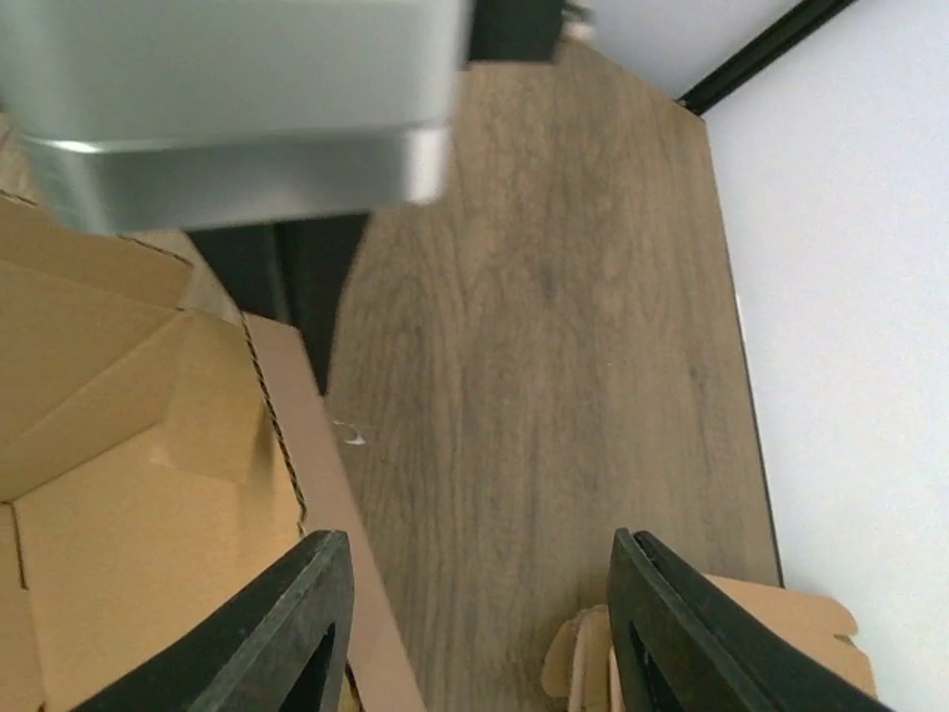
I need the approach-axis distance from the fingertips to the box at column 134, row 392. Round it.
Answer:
9 cm in the pointing direction.
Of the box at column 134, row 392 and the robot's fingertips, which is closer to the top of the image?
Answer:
The box at column 134, row 392 is nearer the top of the image than the robot's fingertips.
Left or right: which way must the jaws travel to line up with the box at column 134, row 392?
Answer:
My answer: left.
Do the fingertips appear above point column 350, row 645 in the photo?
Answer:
Yes.
